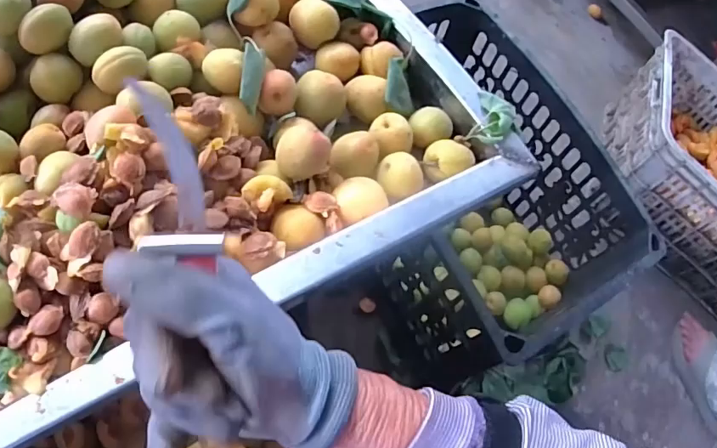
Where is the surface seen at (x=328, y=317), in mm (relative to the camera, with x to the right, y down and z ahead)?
(-47, 146, 811)

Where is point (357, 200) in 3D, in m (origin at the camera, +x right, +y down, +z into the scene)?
(-0.001, -0.017, 0.386)

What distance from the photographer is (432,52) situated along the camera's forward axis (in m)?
0.438

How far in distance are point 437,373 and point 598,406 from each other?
35.7cm

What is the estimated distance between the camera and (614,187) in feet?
2.326

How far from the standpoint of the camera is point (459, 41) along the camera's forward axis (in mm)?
823

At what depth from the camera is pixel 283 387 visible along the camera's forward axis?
0.220m

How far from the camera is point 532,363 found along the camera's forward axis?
2.801ft

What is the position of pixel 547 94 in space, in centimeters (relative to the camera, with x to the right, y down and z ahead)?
(28.8, -20.2, 73.9)

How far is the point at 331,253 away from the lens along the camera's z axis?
344mm

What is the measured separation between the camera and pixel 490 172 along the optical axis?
1.313 feet

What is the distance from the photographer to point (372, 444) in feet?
0.780

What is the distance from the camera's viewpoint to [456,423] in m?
0.243
